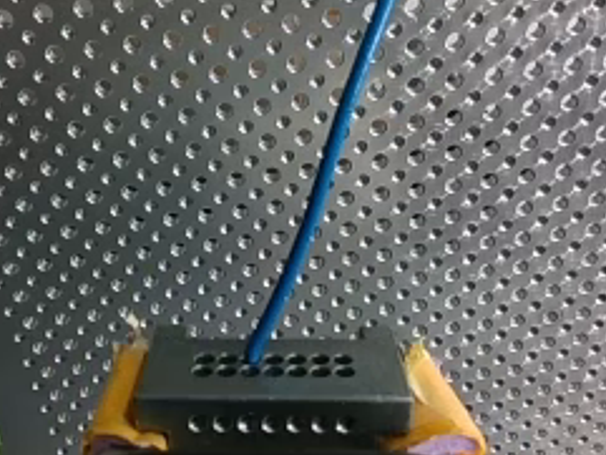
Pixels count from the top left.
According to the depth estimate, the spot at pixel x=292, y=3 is 37.7 centimetres from the camera.
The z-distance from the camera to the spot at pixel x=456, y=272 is 46.4 centimetres.
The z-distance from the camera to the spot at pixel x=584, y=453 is 54.3 centimetres.
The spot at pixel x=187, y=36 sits 38.1 centimetres from the camera.
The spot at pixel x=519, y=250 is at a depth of 45.6 centimetres.
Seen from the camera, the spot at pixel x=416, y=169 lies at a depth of 42.5 centimetres.
